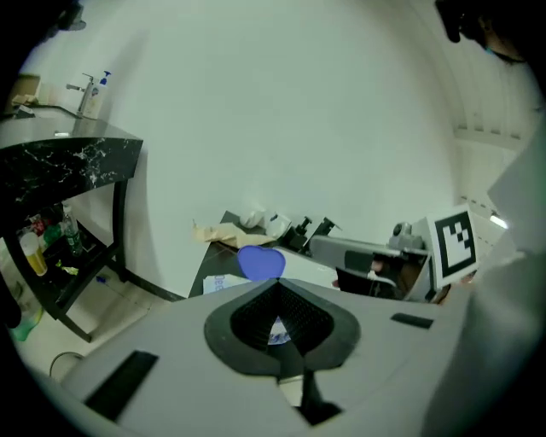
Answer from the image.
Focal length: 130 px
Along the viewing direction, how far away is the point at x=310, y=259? Somewhere near 52.0 centimeters.
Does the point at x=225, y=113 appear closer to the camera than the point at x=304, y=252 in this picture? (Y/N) Y
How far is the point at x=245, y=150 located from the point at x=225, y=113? The distance is about 14.2 centimeters.
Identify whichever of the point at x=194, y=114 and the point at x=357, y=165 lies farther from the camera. The point at x=357, y=165 is further away.
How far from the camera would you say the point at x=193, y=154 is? It's about 36.7 centimeters away.
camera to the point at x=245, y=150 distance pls 39.9 centimeters, roughly.
